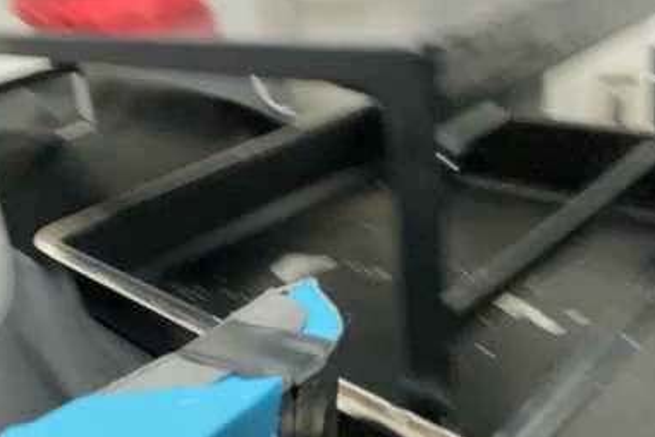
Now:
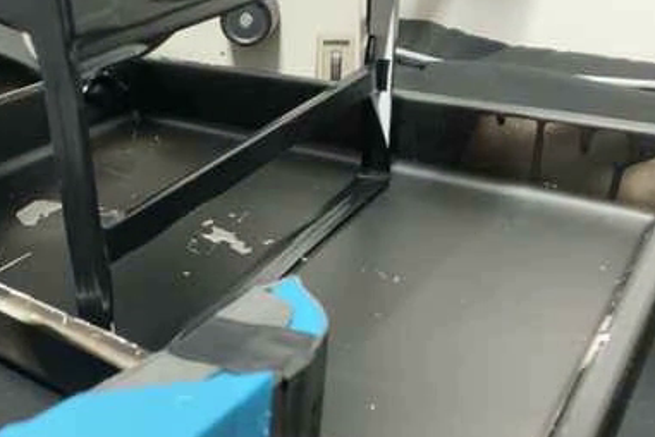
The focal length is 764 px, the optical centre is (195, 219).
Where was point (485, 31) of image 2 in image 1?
out of view
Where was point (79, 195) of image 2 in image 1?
[422, 276]
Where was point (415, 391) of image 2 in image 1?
out of view
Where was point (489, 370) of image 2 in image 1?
out of view
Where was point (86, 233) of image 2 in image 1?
[425, 318]
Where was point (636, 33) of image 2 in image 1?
out of view
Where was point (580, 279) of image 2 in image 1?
out of view
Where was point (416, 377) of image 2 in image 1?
out of view
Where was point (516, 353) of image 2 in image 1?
out of view
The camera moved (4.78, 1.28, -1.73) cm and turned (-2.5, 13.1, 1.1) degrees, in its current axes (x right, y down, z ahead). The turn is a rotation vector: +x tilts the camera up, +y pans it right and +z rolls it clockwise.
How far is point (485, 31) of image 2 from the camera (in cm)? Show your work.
Same point in image 1: out of view, so can't triangulate
Estimated depth ≈ 69.5 cm
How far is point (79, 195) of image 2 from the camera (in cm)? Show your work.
Same point in image 1: (422, 276)
Lens distortion: small
Without the rotation = (422, 276) rotated by (2.5, -13.1, -1.1) degrees = (241, 238)
Disparity in x = 241 - 79 = 162 px
Pixels from centre = 241 - 195 = 46 px
Depth = (focal length × move right - pixels from centre × move ahead) / disparity = (764 × 4.78 - 46 × (-1.73)) / 162 = (3651.92 - (-79.58)) / 162 = 3731.5 / 162 = 23.0 cm
